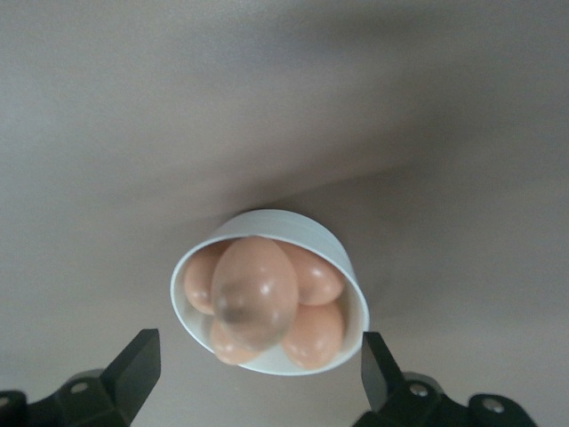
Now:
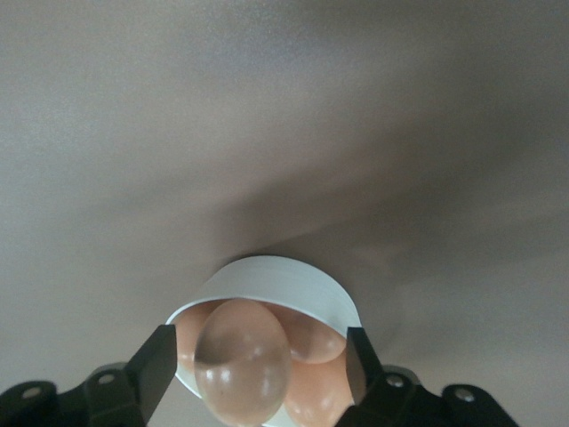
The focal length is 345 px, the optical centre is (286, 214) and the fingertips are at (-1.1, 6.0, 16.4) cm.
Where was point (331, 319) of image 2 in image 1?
[333, 259]
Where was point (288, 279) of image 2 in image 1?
[295, 226]
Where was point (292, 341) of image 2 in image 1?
[299, 277]
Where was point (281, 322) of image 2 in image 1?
[290, 260]
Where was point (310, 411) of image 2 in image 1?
[305, 350]
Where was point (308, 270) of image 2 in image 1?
[311, 222]
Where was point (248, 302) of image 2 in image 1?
[263, 240]
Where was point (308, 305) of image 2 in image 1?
[314, 245]
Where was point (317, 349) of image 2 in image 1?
[316, 292]
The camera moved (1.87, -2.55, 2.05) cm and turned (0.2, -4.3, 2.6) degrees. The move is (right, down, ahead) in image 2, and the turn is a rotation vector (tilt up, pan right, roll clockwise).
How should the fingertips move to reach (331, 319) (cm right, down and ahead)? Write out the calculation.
In image 1: (333, 259)
Lens distortion: small
Without the rotation = (333, 259) rotated by (-0.2, 4.3, -2.6) degrees = (362, 258)
Disparity in y = 258 − 319 = -61 px
Pixels from centre = 258 − 214 = 44 px
Depth = (focal length × move down − pixels from centre × move ahead) / disparity = (345 × (-2.55) − 44 × 2.05) / (-61) = (-879.75 − 90.2) / (-61) = -969.95 / (-61) = 15.9 cm
Right of the camera = (x − centre x) × depth / focal length = (331 − 286) × 15.9 / 345 = 2.1 cm
Down from the camera = (y − centre y) × depth / focal length = (319 − 214) × 15.9 / 345 = 4.8 cm
From the fingertips = (right, down, depth) − fingertips = (2.1, 4.8, 15.9) − (-1.1, 6.0, 16.4) = (3.2, -1.2, -0.5) cm
Between the fingers? maybe
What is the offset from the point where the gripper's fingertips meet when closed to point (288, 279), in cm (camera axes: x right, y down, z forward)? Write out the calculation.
In image 1: (295, 226)
Lens distortion: small
Without the rotation = (295, 226) rotated by (-0.2, 4.3, -2.6) degrees = (322, 226)
Disparity in y = 226 − 279 = -53 px
Pixels from centre = 226 − 214 = 12 px
Depth = (focal length × move down − pixels from centre × move ahead) / disparity = (345 × (-2.55) − 12 × 2.05) / (-53) = (-879.75 − 24.6) / (-53) = -904.35 / (-53) = 17.1 cm
Right of the camera = (x − centre x) × depth / focal length = (288 − 286) × 17.1 / 345 = 0.1 cm
Down from the camera = (y − centre y) × depth / focal length = (279 − 214) × 17.1 / 345 = 3.2 cm
From the fingertips = (right, down, depth) − fingertips = (0.1, 3.2, 17.1) − (-1.1, 6.0, 16.4) = (1.2, -2.8, 0.7) cm
Between the fingers? no
